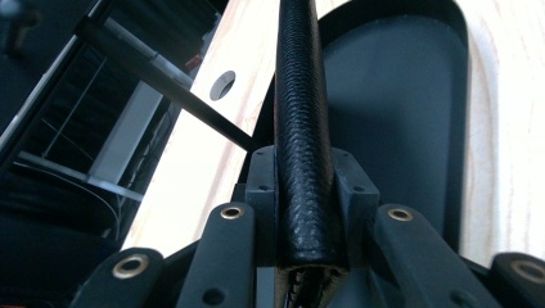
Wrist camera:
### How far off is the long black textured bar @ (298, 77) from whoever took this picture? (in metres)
0.122

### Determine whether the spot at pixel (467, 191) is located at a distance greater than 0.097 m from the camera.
Yes.

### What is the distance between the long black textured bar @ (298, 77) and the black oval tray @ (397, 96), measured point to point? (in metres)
0.121

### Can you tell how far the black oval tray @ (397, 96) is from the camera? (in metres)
0.210

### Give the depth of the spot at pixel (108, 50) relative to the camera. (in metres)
0.151

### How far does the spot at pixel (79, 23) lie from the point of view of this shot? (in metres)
0.137

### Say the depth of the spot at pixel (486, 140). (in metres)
0.163

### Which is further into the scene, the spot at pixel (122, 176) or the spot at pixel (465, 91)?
spot at pixel (122, 176)

